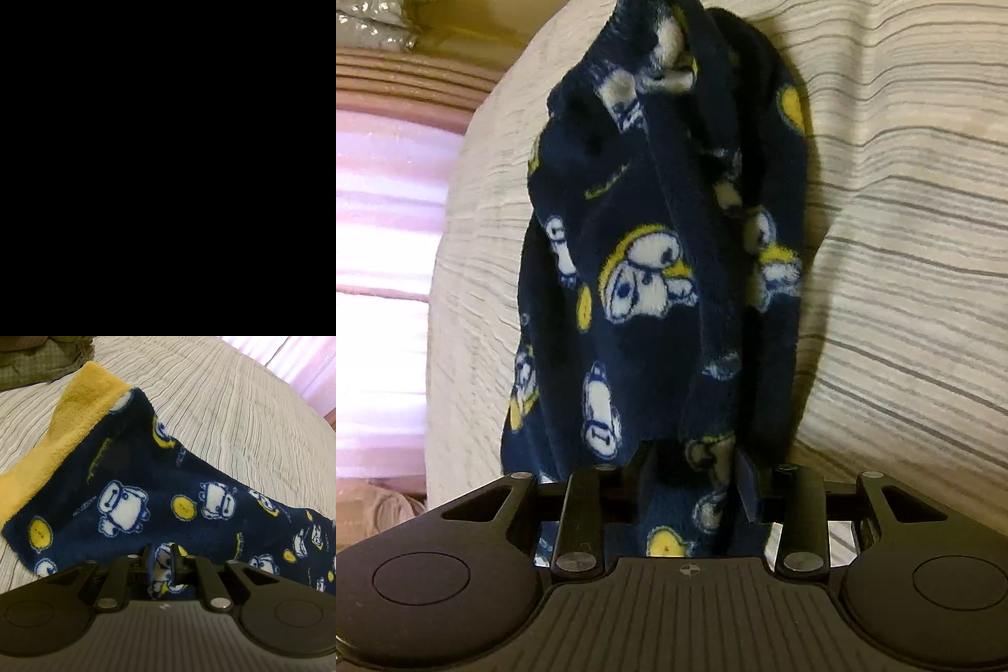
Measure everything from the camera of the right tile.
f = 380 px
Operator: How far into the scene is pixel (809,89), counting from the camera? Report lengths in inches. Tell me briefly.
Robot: The z-distance from the camera to pixel (809,89) is 5.7in.
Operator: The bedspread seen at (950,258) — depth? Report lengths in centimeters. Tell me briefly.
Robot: From the viewpoint of this photo, the bedspread seen at (950,258) is 10.2cm away.
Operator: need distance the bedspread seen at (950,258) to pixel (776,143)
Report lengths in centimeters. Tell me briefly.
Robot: distance from the bedspread seen at (950,258) to pixel (776,143) is roughly 8.6cm
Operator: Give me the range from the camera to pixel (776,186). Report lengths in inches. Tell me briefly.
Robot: The camera sees pixel (776,186) at a depth of 5.7in.
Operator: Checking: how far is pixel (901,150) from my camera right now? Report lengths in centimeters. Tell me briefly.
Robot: Pixel (901,150) lies at roughly 11.4cm from the camera.
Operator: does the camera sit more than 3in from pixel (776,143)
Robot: yep
